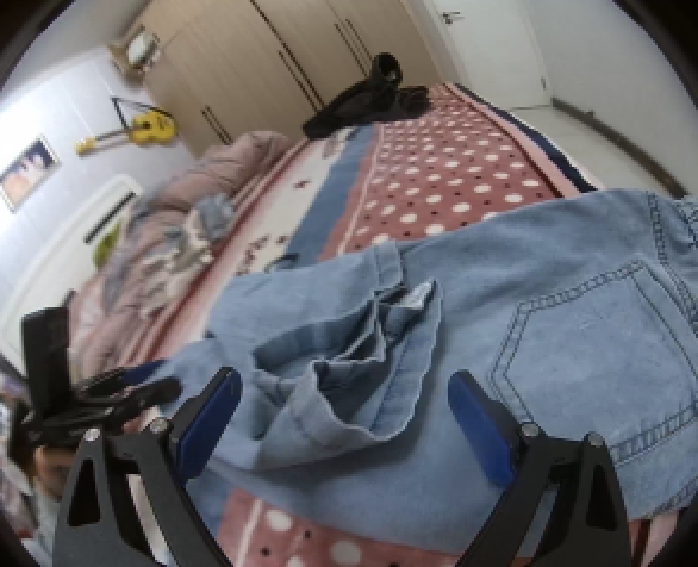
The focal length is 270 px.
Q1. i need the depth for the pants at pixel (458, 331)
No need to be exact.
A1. ~15 cm

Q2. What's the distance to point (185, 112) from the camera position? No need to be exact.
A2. ~161 cm

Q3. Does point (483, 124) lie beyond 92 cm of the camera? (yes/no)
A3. no

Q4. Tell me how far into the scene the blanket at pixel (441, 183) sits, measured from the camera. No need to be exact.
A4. ~30 cm

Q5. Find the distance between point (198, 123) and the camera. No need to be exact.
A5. ~171 cm

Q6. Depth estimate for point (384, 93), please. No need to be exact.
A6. ~58 cm

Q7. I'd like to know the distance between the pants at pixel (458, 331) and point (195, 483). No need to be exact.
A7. ~26 cm

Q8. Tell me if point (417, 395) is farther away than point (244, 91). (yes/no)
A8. no

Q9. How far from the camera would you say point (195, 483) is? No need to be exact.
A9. ~18 cm

